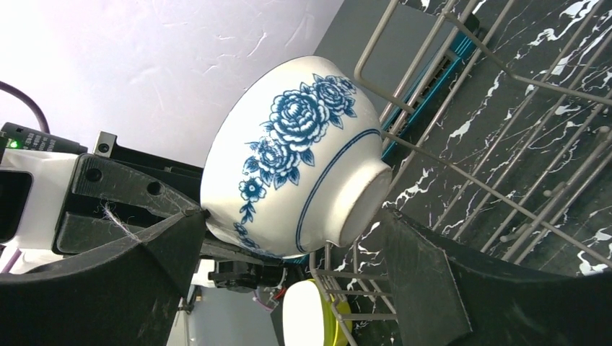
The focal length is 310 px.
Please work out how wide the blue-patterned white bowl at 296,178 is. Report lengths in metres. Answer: ~0.087 m
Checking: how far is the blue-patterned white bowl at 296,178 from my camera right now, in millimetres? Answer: ~132 mm
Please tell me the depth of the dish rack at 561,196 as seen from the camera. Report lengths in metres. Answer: ~0.279 m
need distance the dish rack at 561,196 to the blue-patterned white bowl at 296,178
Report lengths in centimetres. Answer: ~27.8 cm
